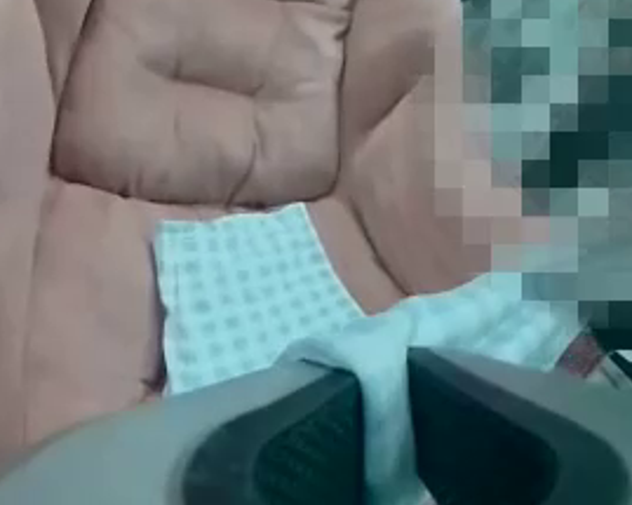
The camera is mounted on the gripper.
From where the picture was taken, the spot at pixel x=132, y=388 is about twenty-eight centimetres away.
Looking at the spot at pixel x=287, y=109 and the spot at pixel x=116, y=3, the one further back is the spot at pixel x=287, y=109.
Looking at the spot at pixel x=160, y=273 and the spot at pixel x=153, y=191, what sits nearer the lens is the spot at pixel x=160, y=273.
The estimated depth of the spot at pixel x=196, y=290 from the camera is thirty-four centimetres.
